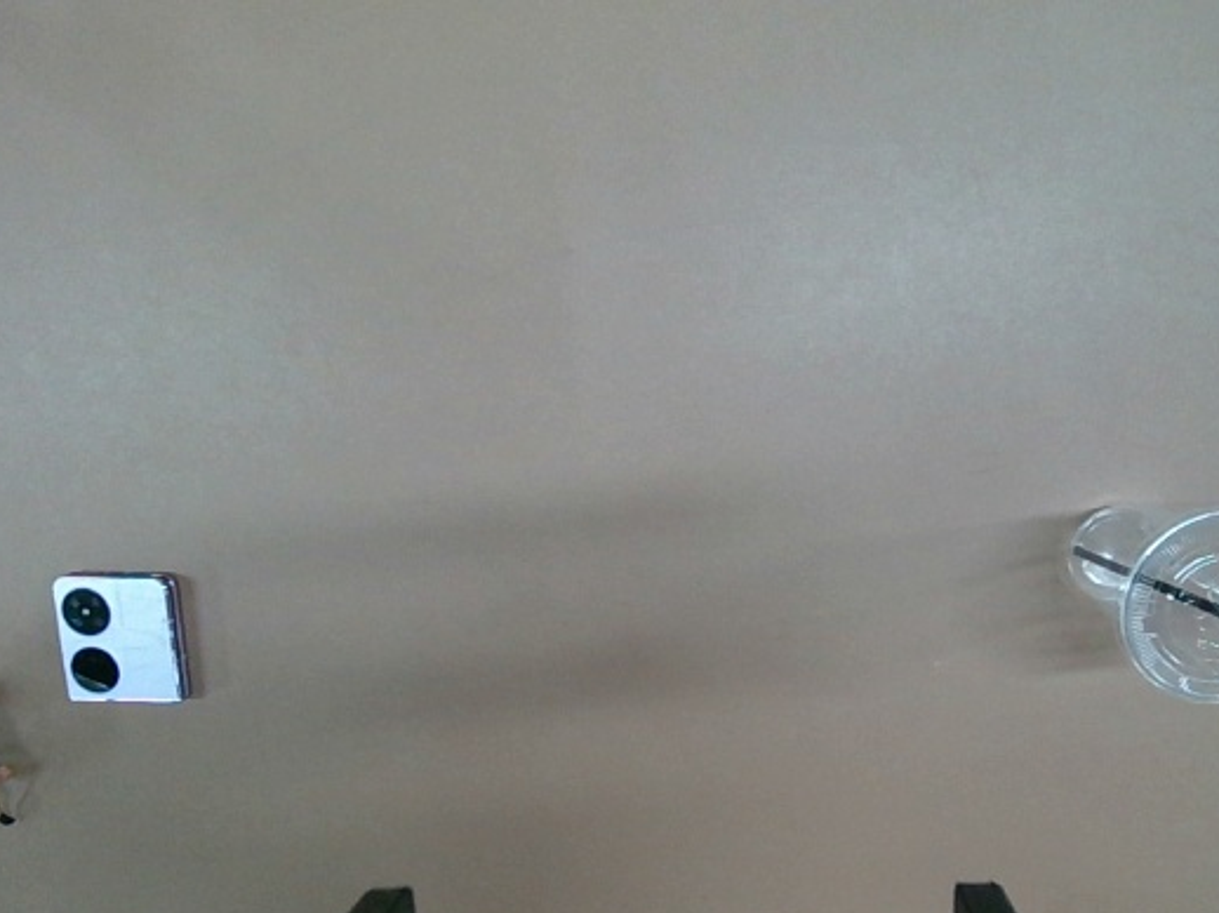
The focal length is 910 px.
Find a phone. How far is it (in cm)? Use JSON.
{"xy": [121, 638], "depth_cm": 58.6}
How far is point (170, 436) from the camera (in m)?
0.572
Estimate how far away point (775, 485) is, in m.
0.569
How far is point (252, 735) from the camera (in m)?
0.614
